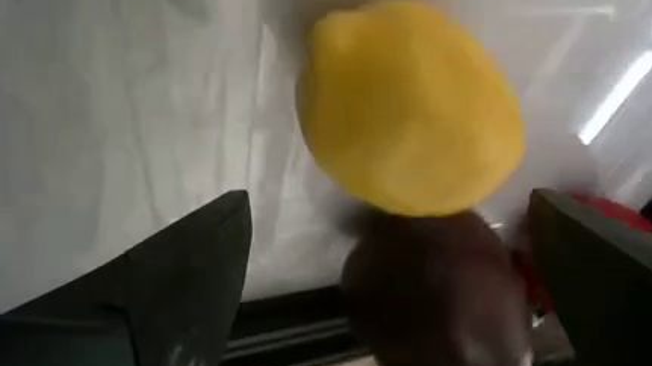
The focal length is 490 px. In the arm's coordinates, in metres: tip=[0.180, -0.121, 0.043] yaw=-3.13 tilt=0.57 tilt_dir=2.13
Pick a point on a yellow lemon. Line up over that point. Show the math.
Yellow lemon: at (412, 105)
Where the gripper would land: (383, 191)
Error right in the image ≈ 0.007 m
Error up in the image ≈ 0.020 m
Image right, in the arm's axes = (cos(yaw), sin(yaw)) = (cos(-3.13), sin(-3.13)) = (-1.000, -0.012)
Image up, in the arm's axes = (-sin(yaw), cos(yaw)) = (0.012, -1.000)
Move = error right · image right + error up · image up = 0.007 · (-1.000, -0.012) + 0.020 · (0.012, -1.000) = (-0.007, -0.020) m
Target = tip + move = (0.180, -0.121) + (-0.007, -0.020) = (0.173, -0.141) m
Distance to move = √((-0.007)² + (-0.020)²) = 0.021 m
Lined up to begin with (within 0.02 m)? 0.021 ≥ 0.02, so no
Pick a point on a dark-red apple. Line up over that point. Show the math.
Dark-red apple: at (437, 295)
Where the gripper would land: (383, 191)
Error right in the image ≈ 0.025 m
Error up in the image ≈ -0.075 m
Image right, in the arm's axes = (cos(yaw), sin(yaw)) = (cos(-3.13), sin(-3.13)) = (-1.000, -0.012)
Image up, in the arm's axes = (-sin(yaw), cos(yaw)) = (0.012, -1.000)
Move = error right · image right + error up · image up = 0.025 · (-1.000, -0.012) + (-0.075) · (0.012, -1.000) = (-0.026, 0.075) m
Target = tip + move = (0.180, -0.121) + (-0.026, 0.075) = (0.154, -0.046) m
Distance to move = √((-0.026)² + 0.075²) = 0.079 m
Lined up to begin with (within 0.02 m)? 0.079 ≥ 0.02, so no
